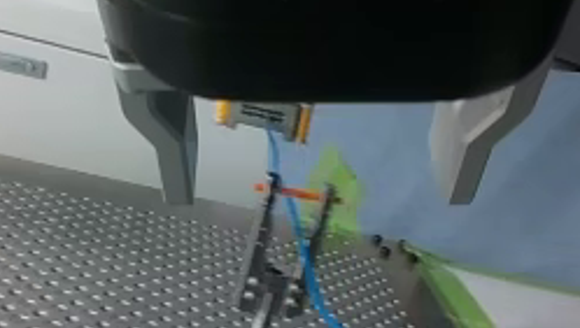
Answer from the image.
Question: Looking at this photo, is the spot at 450,231 or the spot at 199,115 farther from where the picture was taken? Answer in a sentence.
Answer: That would be the spot at 199,115.

Question: Would the spot at 574,101 be more than 180 cm from the camera in this shot? Answer yes or no.
Answer: no

Question: How much farther than the spot at 248,254 is the spot at 464,296 from the camera? Tell me briefly.
Answer: Something like 37 cm.

Question: What distance is the spot at 320,117 from the camera at? Answer in a sentence.
Answer: The camera is 108 cm from the spot at 320,117.

Question: i need the depth for the spot at 68,264
Tell me briefly.
Answer: 52 cm, roughly.

Question: How much is the distance from the spot at 199,115 to the spot at 248,254? Tell me briefly.
Answer: Close to 84 cm.

